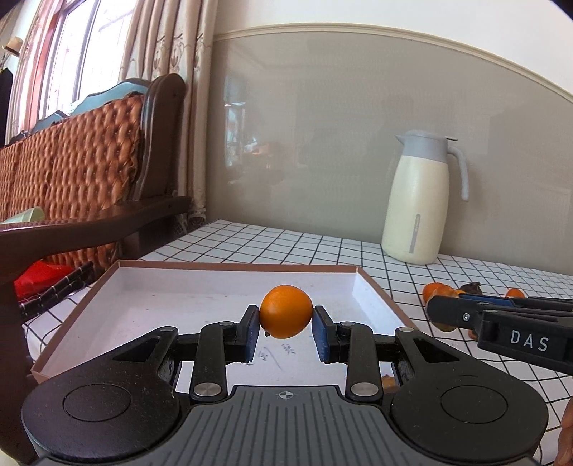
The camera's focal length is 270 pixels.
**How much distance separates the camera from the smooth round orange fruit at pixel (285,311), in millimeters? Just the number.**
145

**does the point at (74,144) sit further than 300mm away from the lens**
yep

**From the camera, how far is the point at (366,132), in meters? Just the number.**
0.593

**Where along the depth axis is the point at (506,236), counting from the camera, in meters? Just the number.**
0.552

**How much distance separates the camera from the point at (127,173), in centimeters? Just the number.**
55.2

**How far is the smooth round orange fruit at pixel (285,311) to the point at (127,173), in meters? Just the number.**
0.600

